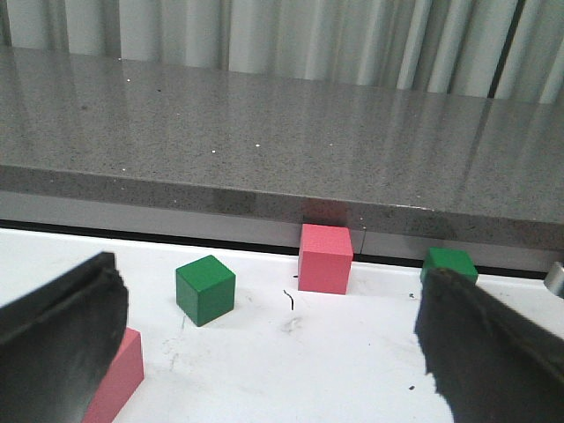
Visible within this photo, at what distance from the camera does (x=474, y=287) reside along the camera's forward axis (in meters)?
0.087

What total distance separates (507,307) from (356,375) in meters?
0.384

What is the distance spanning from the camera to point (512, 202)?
0.584 m

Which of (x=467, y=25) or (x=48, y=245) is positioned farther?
(x=467, y=25)

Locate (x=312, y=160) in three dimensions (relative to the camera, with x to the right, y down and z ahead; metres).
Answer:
(0.044, -0.047, 0.645)

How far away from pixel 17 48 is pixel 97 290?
48.48 inches

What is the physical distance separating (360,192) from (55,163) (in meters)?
0.397

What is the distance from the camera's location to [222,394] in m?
0.396

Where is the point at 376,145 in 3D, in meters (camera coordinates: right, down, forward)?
(0.157, -0.077, 0.723)

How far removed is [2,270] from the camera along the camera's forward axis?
516 mm

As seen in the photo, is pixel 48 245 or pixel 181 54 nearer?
pixel 48 245

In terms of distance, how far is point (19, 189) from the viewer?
565mm

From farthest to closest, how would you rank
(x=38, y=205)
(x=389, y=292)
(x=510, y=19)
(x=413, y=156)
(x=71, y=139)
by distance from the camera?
(x=510, y=19)
(x=413, y=156)
(x=71, y=139)
(x=38, y=205)
(x=389, y=292)

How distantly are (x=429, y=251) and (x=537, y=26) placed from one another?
770 mm

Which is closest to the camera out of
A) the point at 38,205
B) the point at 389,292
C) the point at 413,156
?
the point at 389,292

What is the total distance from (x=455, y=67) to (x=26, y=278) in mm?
1013

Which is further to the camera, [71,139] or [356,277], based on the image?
[71,139]

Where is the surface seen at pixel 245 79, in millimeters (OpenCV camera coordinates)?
(-88, -266, 1025)

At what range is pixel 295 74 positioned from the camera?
1.098 m

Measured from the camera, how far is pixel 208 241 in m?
0.596

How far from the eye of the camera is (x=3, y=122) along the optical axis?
2.179ft

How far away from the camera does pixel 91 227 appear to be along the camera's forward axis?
59.3 centimetres

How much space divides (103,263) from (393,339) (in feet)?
1.451
